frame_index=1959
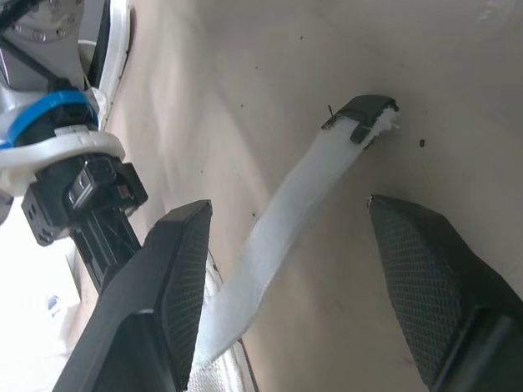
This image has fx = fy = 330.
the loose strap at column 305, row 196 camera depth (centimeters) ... 10.4
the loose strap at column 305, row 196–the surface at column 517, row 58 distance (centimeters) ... 6.4
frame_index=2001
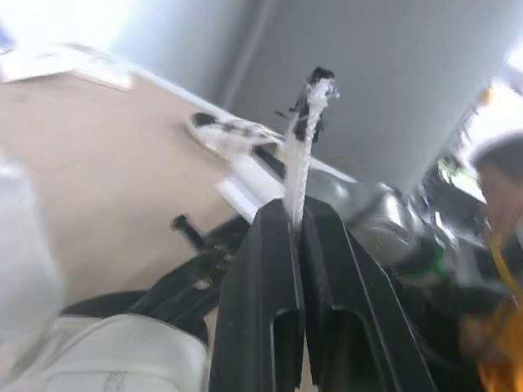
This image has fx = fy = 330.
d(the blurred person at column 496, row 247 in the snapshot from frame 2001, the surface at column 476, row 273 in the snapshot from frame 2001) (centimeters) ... 3.0
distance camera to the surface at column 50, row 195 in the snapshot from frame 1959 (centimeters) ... 17.2
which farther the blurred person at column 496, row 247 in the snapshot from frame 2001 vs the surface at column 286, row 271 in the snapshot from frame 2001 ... blurred person at column 496, row 247 in the snapshot from frame 2001
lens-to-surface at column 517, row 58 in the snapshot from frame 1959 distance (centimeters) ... 7.8
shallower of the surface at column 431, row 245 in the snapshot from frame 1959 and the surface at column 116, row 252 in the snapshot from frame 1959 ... surface at column 431, row 245 in the snapshot from frame 1959
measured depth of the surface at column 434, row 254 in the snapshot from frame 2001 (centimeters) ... 30.5
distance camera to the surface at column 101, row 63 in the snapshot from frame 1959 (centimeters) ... 42.2
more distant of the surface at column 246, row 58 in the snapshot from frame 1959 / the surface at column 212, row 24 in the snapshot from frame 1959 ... surface at column 212, row 24 in the snapshot from frame 1959
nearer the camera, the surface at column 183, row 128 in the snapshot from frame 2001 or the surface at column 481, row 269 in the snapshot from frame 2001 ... surface at column 481, row 269 in the snapshot from frame 2001
